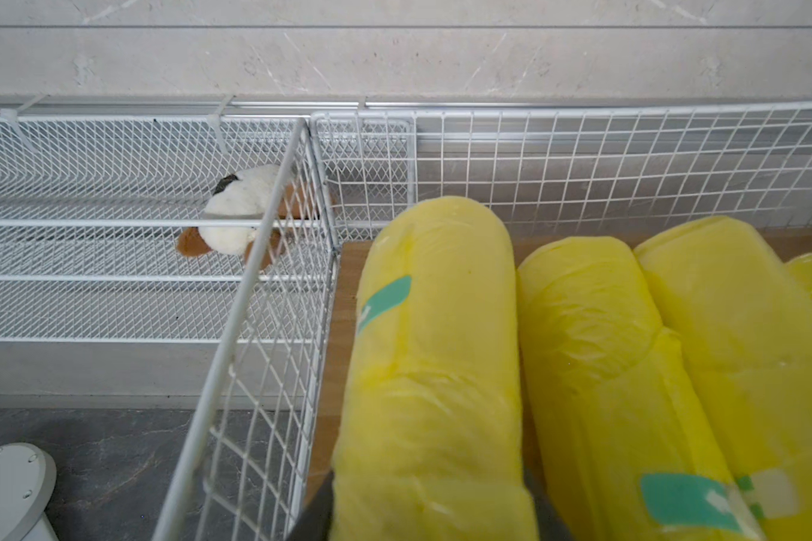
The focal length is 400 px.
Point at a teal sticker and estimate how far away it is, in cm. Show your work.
Position in the image: (685, 500)
Edge pixels: (642, 497), (731, 505)
Size in the image = √((731 - 642)² + (505 - 497)²) = 89 px
True size ≈ 1.9 cm
Depth = focal length · true size / size in the image = 400 · 1.9 / 89 = 8.5 cm
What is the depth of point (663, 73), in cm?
30.8
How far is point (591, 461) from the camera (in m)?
0.104
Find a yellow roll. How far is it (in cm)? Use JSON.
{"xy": [618, 413], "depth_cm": 10.8}
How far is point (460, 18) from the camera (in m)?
0.282
